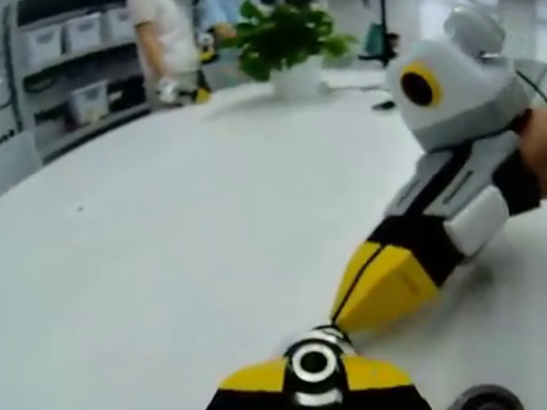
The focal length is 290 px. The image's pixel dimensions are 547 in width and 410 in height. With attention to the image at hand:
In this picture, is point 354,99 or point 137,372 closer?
point 137,372

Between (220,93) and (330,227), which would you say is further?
(220,93)

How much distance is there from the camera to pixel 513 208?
11.1 centimetres

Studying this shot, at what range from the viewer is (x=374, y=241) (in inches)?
5.88

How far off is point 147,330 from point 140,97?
250.7 centimetres

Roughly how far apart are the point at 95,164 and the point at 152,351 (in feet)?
1.84

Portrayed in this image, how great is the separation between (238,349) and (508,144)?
0.18m

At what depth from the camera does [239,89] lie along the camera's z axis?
4.138 ft

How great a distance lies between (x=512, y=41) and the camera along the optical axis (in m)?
2.92

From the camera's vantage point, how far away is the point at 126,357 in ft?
0.49

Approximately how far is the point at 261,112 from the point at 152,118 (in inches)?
19.40

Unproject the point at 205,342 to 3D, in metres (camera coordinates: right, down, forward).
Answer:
(-0.042, 0.080, 0.155)

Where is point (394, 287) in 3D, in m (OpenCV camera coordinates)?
(0.052, 0.036, 0.114)

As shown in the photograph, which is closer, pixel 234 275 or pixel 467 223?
pixel 467 223

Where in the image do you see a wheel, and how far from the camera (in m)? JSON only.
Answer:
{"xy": [315, 362], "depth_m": 0.114}

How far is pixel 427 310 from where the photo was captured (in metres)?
0.15

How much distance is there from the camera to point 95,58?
1893 millimetres

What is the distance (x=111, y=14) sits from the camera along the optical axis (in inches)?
59.90
